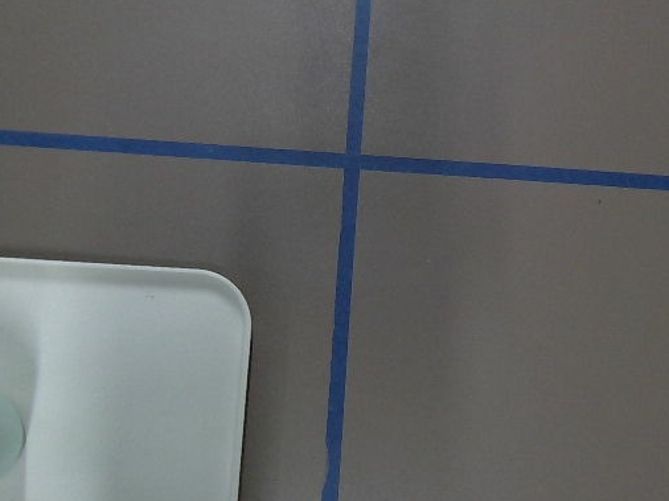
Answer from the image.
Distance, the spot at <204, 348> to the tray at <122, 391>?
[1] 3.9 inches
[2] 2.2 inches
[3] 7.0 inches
[2]
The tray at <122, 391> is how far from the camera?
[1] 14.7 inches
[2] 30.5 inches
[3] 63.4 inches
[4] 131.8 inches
[1]
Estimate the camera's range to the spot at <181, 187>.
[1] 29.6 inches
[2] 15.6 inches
[2]
